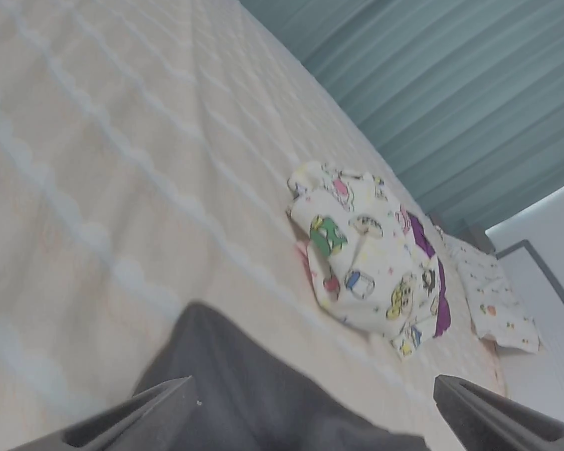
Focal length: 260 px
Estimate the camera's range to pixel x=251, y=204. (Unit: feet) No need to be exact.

around 1 ft

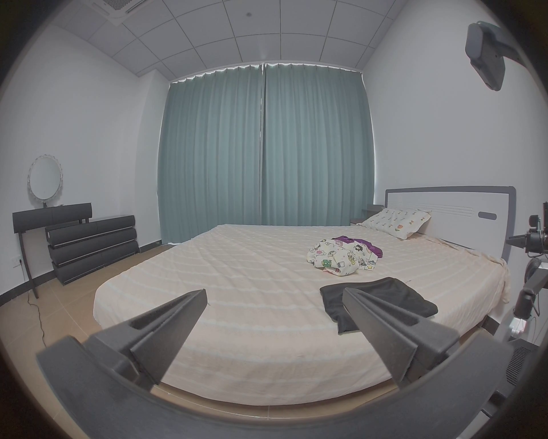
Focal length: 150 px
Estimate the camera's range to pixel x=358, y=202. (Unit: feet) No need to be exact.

around 6 ft

